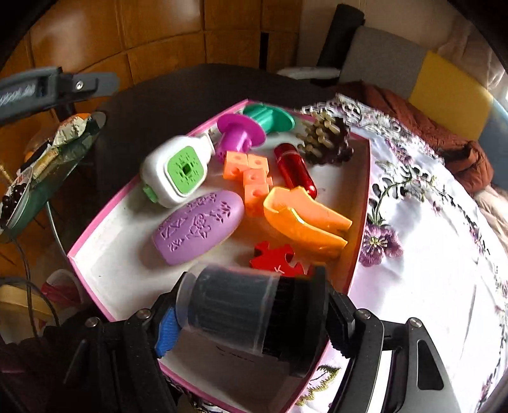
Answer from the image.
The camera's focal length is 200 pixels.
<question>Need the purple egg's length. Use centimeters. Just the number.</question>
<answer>7.1</answer>
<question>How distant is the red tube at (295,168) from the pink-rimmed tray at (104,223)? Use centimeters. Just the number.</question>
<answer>17.7</answer>
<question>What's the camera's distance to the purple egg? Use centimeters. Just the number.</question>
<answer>12.7</answer>
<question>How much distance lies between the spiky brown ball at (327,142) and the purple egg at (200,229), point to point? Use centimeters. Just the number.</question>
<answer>14.3</answer>
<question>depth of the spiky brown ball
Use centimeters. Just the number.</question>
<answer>17.0</answer>
